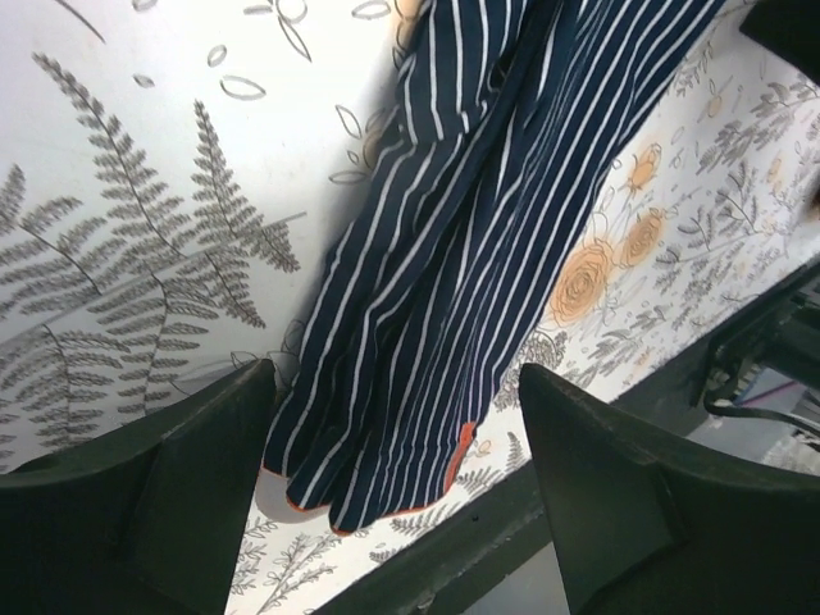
| the striped cloth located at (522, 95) sideways distance from gripper | 33 mm right |
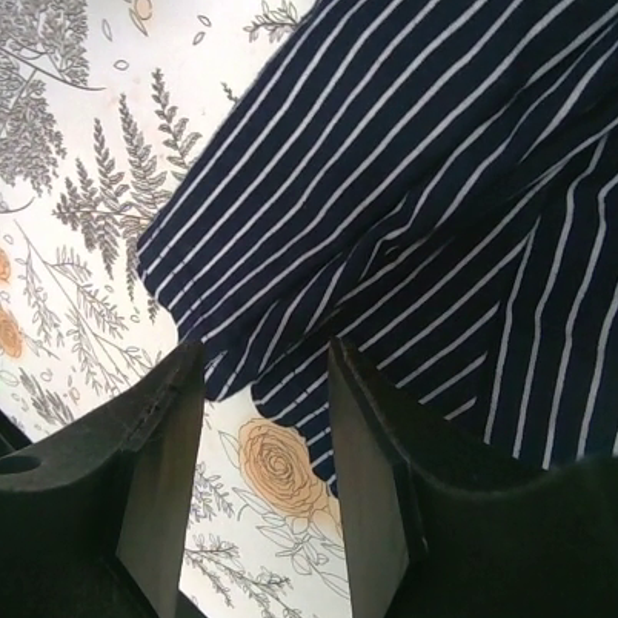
| the striped cloth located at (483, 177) sideways distance from gripper | 42 mm right |
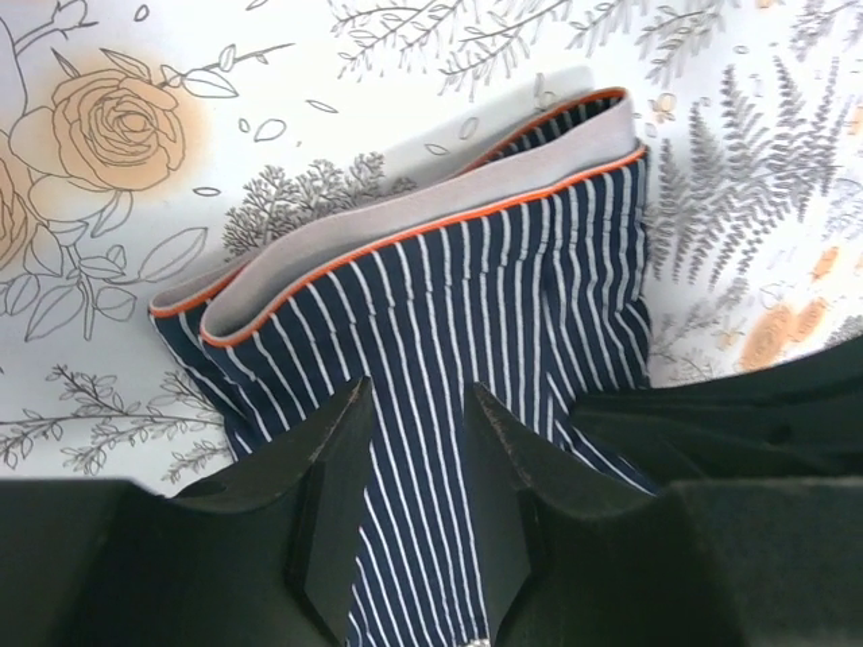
| the underwear located at (495, 276) sideways distance from gripper | 27 mm right |
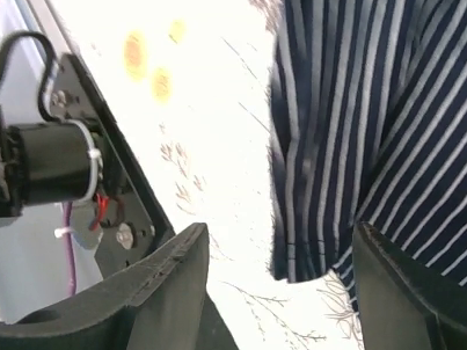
| the striped cloth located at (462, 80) sideways distance from gripper | 62 mm right |
